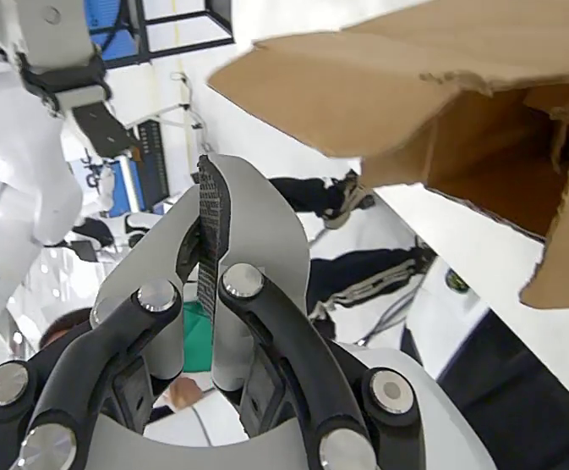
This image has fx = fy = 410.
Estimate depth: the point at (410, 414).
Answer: 0.074 m.
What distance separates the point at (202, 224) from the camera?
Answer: 0.106 m.
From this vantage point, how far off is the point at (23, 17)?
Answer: 0.175 m.
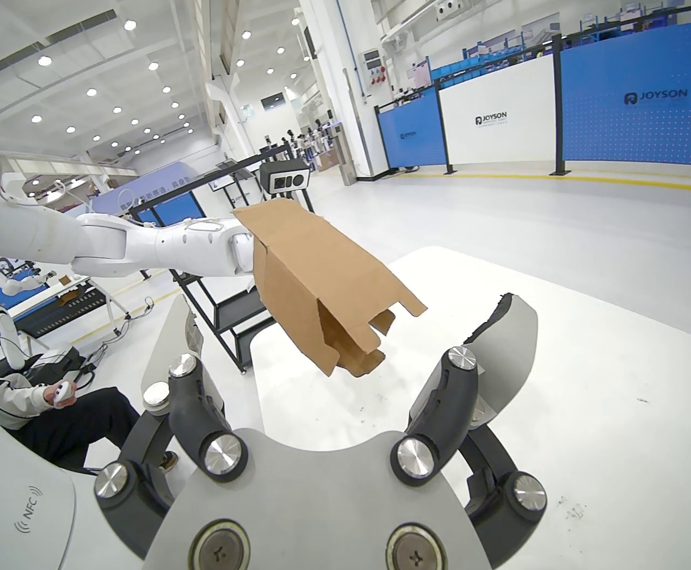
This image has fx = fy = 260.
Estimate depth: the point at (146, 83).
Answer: 4.369 m.
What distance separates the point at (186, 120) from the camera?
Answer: 4.850 m.
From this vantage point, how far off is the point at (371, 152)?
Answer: 4.126 m.
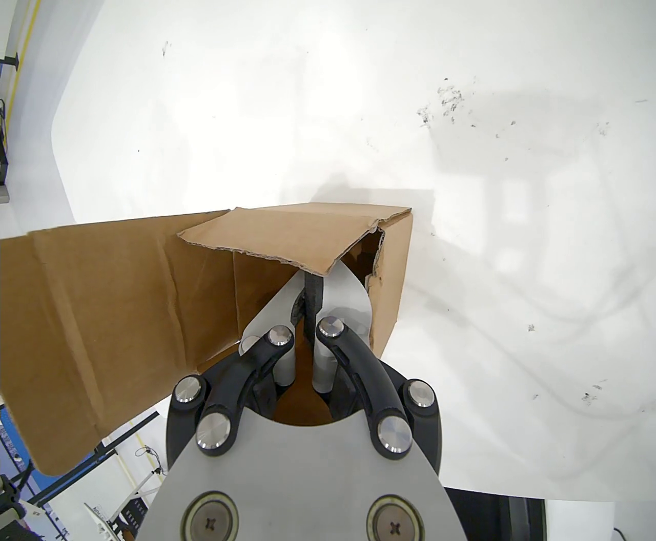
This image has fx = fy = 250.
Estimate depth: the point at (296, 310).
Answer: 0.107 m.
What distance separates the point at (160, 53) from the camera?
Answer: 0.231 m.
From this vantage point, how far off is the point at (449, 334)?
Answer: 0.166 m.
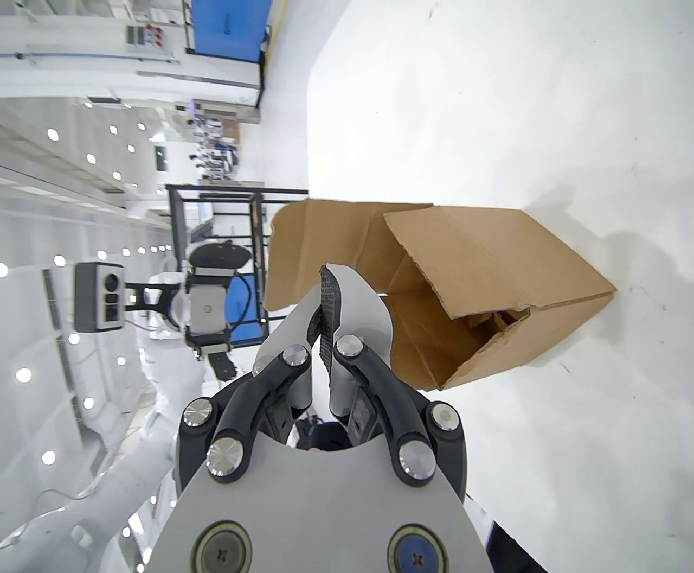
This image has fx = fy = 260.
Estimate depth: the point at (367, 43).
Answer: 0.323 m.
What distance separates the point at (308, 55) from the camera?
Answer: 2.062 m.
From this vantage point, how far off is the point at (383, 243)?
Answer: 0.160 m.
